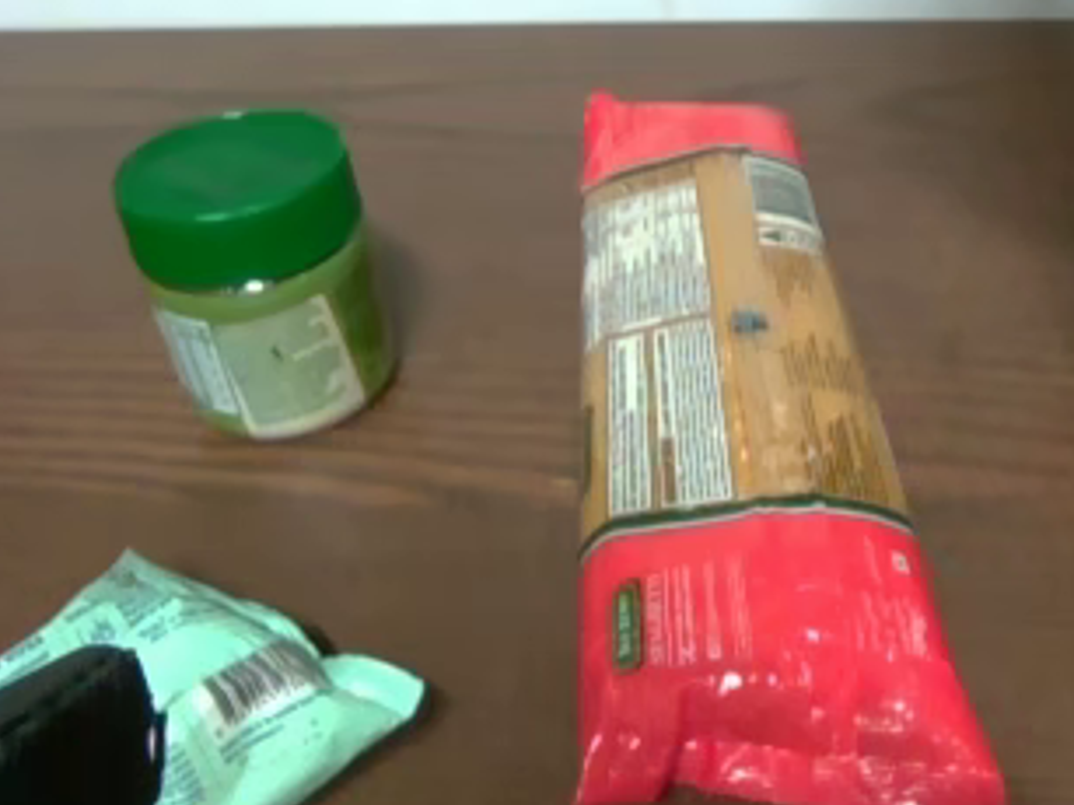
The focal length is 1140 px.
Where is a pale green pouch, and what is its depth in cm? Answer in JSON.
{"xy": [271, 708], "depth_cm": 24.0}
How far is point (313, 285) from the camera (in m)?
0.330
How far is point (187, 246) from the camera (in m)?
0.308
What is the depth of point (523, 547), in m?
0.318
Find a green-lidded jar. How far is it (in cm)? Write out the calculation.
Position in the image: (232, 190)
Opposite edges: (215, 120), (304, 433)
Span in pixels = √((304 - 215)² + (433 - 120)²) = 325 px
Actual span ≈ 9.9 cm
Distance from the camera = focal length · actual span / span in pixels = 1140 · 9.9 / 325 = 34.7 cm
